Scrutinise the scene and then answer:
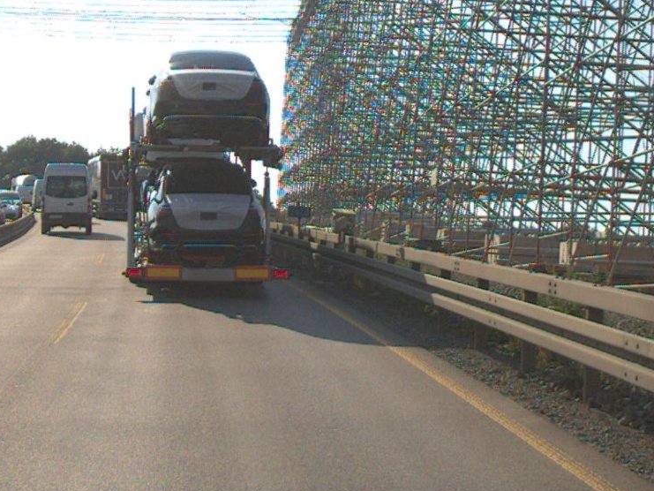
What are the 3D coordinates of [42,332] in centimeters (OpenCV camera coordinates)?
(-320, 94, 1594)

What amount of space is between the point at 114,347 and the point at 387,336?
330 centimetres

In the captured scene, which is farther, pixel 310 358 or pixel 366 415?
pixel 310 358

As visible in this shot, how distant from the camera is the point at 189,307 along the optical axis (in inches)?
787

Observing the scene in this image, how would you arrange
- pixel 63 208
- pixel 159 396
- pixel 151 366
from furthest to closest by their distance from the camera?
pixel 63 208, pixel 151 366, pixel 159 396

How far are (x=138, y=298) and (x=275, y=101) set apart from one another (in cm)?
353

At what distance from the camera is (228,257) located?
22.9 meters

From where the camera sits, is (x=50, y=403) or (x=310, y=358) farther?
(x=310, y=358)

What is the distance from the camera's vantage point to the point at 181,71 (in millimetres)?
21482

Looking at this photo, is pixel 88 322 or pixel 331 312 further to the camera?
pixel 331 312

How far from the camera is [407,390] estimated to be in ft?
38.6

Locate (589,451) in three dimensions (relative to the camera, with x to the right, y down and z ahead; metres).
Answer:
(1.62, 1.21, 9.00)

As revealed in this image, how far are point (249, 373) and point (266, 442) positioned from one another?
3785 mm

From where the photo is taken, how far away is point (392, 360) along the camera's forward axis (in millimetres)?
13791

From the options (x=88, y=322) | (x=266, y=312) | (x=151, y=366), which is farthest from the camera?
(x=266, y=312)

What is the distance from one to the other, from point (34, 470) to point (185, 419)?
2.18m

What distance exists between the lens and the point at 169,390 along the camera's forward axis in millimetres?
11413

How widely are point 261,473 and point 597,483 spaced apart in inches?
72.7

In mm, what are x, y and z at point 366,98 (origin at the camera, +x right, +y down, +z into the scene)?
(1881, -6706, 68074)

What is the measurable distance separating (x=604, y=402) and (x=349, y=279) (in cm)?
1401

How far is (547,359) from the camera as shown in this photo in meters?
13.9

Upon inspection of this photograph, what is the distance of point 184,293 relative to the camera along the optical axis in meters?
22.5

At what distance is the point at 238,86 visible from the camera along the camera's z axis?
21377mm
